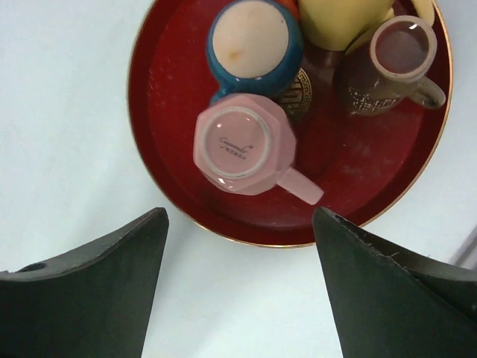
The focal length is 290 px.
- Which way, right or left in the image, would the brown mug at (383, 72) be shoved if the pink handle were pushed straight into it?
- Right.
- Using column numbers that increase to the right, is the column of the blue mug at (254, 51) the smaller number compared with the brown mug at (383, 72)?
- Yes.
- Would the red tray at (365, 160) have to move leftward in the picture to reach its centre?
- Yes.
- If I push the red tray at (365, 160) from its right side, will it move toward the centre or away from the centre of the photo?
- Toward the centre.
